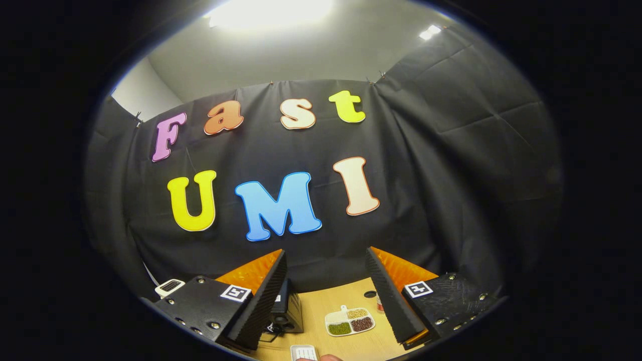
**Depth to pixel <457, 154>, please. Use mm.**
Roughly 507 millimeters from the viewpoint.

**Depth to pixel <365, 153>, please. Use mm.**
Roughly 792 millimeters from the viewpoint.

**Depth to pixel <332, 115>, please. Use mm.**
Roughly 820 millimeters from the viewpoint.

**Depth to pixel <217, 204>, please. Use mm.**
Roughly 588 millimeters from the viewpoint.

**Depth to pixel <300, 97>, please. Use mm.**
Roughly 808 millimeters from the viewpoint.

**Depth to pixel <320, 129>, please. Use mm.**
Roughly 779 millimeters from the viewpoint.

